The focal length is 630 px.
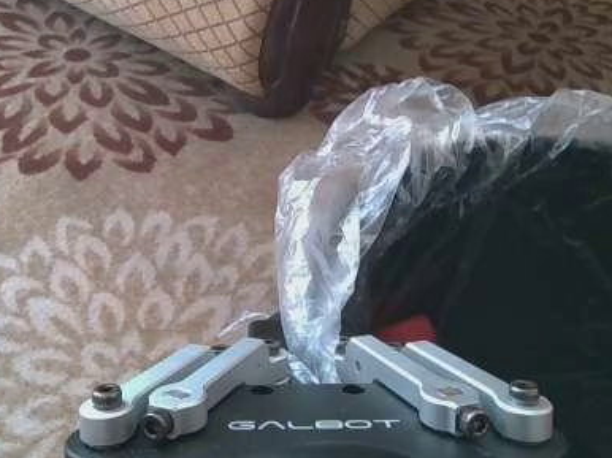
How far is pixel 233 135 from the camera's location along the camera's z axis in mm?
841

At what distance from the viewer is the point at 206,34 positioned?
768 millimetres

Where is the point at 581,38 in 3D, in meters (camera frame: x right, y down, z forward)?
(0.521, -0.363, 1.200)

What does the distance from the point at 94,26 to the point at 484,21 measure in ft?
2.374

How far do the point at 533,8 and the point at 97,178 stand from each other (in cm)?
96.6

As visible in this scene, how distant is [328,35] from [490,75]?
1.164 ft

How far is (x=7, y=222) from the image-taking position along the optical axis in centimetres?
67.1

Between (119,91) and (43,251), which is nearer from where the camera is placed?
(43,251)

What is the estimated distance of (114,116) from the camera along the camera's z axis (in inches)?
32.68

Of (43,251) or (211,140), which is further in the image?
(211,140)

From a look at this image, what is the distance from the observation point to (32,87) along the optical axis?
84.9cm

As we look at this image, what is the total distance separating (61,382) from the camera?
0.553 m

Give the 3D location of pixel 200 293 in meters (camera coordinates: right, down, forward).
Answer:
(-0.110, 0.067, 0.646)

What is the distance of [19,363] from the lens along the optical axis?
0.560 m

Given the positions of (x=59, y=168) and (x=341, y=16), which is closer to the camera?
(x=59, y=168)

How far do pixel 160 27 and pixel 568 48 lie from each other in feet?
2.519

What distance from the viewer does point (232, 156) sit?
0.808m

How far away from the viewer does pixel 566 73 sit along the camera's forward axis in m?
1.095

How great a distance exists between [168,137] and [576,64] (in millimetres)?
748

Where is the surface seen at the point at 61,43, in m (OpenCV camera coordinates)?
(-0.385, -0.291, 0.937)

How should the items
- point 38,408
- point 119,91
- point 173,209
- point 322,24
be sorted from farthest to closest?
point 119,91 → point 322,24 → point 173,209 → point 38,408

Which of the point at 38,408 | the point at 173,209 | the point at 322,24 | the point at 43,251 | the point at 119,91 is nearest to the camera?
the point at 38,408

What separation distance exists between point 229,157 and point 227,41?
14.7cm
